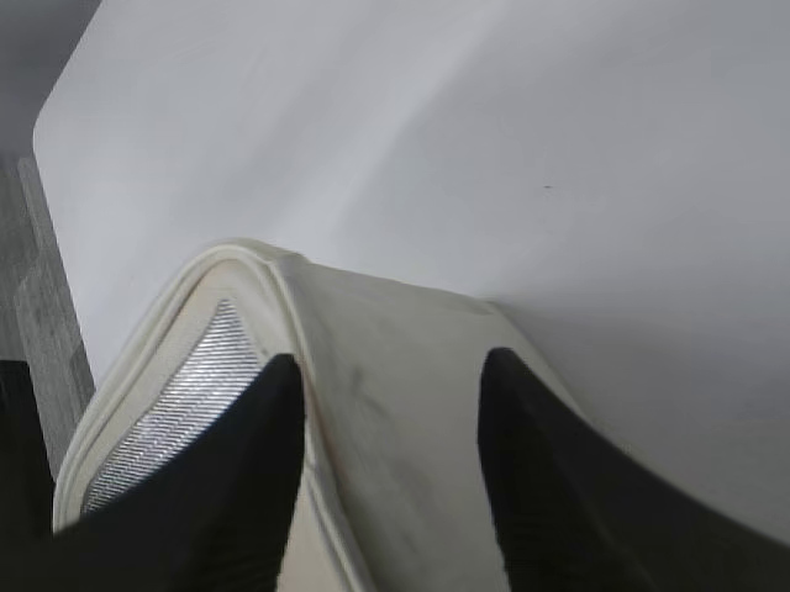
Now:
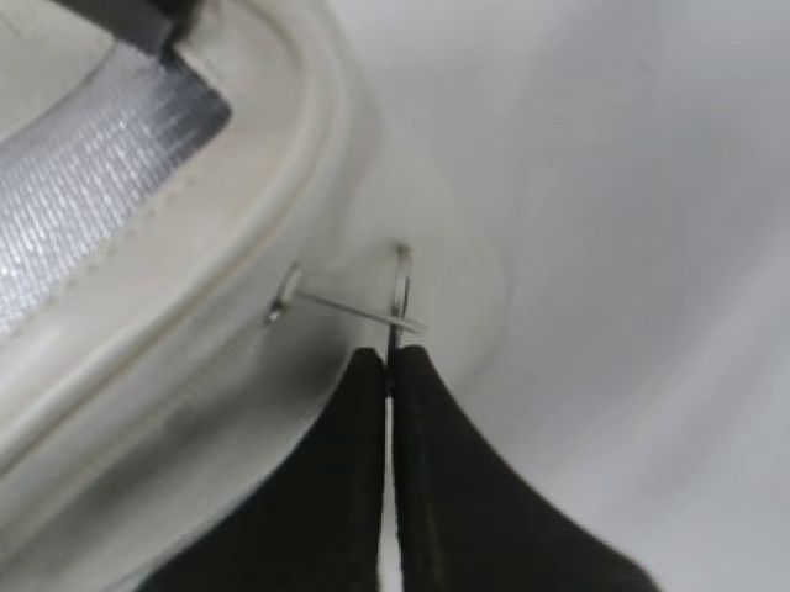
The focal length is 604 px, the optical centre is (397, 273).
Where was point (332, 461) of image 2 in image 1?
on the gripper
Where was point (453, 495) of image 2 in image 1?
on the gripper
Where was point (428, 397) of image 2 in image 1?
on the gripper
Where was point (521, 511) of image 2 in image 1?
on the gripper
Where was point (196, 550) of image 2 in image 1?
on the gripper
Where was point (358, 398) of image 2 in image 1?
on the gripper
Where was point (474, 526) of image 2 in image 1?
on the gripper
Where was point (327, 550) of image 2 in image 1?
on the gripper
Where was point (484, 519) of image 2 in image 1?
on the gripper
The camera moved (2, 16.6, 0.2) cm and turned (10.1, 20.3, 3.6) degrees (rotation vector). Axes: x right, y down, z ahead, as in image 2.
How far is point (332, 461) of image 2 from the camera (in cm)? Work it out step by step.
Same point in image 1: it moves with the camera, so can't triangulate
Depth ≈ 8.0 cm
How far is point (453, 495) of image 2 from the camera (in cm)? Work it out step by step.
Same point in image 1: it moves with the camera, so can't triangulate
Depth ≈ 7.2 cm
